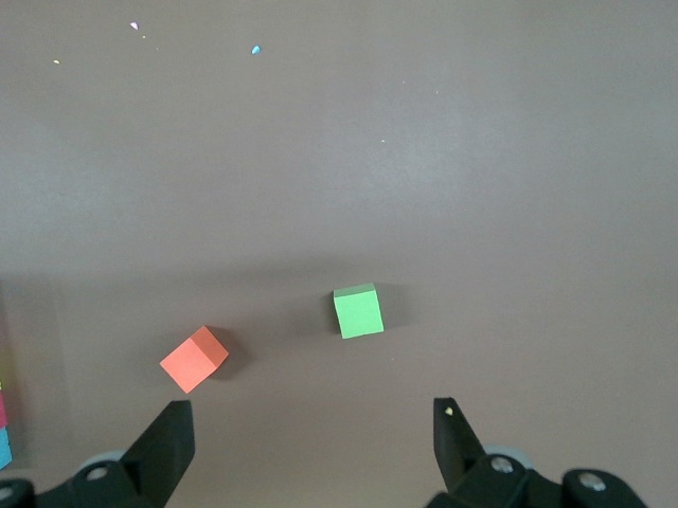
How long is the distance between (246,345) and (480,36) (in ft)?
1.86

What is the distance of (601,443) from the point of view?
2.106ft

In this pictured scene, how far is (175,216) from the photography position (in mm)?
611

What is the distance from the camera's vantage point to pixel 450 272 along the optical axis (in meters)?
0.61

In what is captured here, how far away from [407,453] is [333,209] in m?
0.41

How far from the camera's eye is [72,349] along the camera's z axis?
64.0 centimetres

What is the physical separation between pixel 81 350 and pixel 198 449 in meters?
0.24

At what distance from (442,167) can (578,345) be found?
1.130ft

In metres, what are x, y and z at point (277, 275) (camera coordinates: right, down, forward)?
(-0.097, 0.030, 0.619)

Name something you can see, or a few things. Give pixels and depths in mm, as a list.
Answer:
- stray orange cube [194,359]: 576 mm

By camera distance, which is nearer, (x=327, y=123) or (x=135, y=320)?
(x=327, y=123)

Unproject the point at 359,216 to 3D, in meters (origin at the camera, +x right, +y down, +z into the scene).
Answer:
(0.027, -0.058, 0.606)

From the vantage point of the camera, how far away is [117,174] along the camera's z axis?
0.60 meters

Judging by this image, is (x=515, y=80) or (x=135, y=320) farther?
(x=135, y=320)

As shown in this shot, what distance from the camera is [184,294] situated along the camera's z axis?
0.63 meters

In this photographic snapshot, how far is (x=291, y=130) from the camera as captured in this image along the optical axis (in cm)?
59.2

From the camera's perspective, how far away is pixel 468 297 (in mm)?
617
